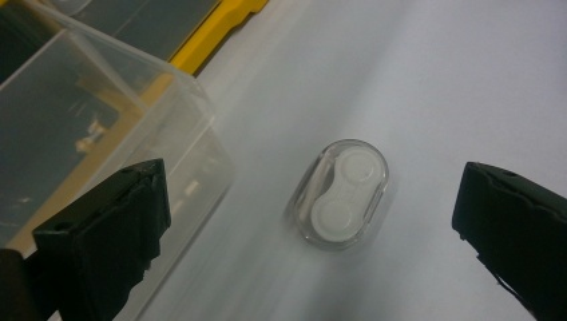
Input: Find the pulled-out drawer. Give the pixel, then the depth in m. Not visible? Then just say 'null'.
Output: 100,134, 0.188 metres
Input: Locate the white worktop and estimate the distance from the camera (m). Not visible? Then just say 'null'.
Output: 433,80, 0.200 metres
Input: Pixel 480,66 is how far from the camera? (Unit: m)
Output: 0.199 metres.
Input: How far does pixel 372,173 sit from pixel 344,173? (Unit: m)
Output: 0.015 metres.
